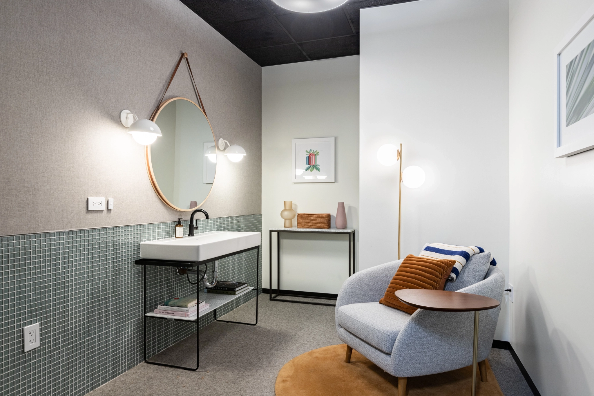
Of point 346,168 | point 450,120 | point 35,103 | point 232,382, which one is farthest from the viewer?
point 346,168

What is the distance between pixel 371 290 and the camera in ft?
8.01

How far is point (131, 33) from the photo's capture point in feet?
7.89

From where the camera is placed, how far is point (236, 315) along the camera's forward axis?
3459 millimetres

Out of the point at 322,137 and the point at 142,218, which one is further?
the point at 322,137

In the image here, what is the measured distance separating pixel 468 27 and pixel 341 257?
2427 millimetres

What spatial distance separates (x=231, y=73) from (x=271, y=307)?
2.35m

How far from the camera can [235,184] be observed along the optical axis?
371 cm

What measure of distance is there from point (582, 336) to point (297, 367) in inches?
59.0

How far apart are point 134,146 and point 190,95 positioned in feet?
2.55

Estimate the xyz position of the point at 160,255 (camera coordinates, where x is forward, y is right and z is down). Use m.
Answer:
(2.35, -0.86, 0.36)

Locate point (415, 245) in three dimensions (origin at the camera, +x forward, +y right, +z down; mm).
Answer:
(2893, 916, 366)

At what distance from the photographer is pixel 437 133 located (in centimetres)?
286

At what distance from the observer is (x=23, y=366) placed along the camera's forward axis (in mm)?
1729

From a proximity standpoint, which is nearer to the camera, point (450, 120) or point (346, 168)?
point (450, 120)

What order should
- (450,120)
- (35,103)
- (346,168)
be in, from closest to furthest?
(35,103), (450,120), (346,168)

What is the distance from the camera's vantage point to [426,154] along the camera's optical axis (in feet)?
9.45

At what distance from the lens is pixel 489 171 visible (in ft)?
8.98

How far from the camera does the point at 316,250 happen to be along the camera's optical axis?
4.12m

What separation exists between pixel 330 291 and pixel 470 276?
201cm

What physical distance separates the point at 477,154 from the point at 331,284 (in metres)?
2.06

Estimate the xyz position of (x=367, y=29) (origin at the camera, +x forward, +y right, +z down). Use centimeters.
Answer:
(305, 58, -138)

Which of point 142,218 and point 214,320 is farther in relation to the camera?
point 214,320
